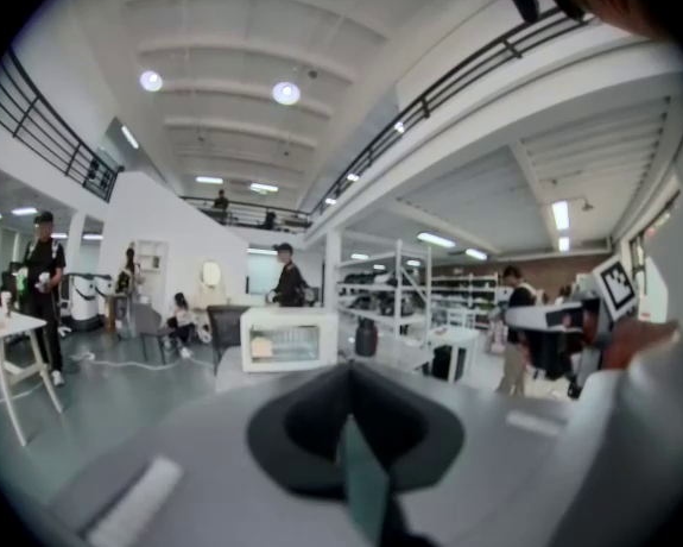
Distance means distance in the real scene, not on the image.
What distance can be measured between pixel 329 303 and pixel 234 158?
18.505 ft

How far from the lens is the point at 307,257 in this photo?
223.05 inches

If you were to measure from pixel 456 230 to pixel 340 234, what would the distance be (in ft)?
8.722

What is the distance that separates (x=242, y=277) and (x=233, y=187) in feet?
12.876

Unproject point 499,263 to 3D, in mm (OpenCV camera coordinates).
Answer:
(5281, -358, 4798)

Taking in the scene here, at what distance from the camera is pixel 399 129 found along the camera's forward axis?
7.599 feet

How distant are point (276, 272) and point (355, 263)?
132.37 inches

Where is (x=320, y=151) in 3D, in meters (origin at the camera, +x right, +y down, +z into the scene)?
(-0.646, -3.596, 4.688)

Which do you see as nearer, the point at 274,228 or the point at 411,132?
the point at 411,132

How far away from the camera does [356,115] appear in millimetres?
3000

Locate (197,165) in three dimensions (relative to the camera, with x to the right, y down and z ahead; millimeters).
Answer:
(-4959, -3709, 4689)

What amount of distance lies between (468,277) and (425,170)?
18.256 feet

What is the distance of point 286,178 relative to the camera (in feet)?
20.050

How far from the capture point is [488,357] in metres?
2.735

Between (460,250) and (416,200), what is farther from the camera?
(460,250)

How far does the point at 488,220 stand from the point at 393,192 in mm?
2660

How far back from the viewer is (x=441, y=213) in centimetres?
313.1

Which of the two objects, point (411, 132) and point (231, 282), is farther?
point (231, 282)

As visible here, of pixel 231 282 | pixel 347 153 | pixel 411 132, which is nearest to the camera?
pixel 411 132

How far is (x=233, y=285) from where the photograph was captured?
3.562 m

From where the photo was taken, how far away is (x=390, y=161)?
75.34 inches

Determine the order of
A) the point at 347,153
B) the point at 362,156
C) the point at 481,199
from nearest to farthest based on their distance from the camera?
the point at 481,199, the point at 362,156, the point at 347,153

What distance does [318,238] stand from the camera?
4.325 meters
